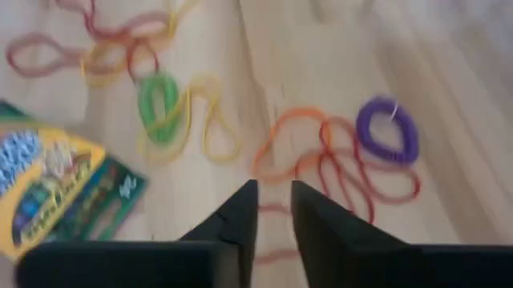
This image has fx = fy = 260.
For the green coil @ column 159, row 81 to end up at the purple coil @ column 381, row 105, does it shift right or left? Right
Can you tell me whether moving the gripper 16 cm forward would bring its fingertips beyond the purple coil @ column 381, row 105? Write 1 for yes and 0 for no. 1
If the gripper moves 7 cm forward, will its fingertips undershoot the green coil @ column 159, row 81? Write 1 for yes and 0 for no. 1
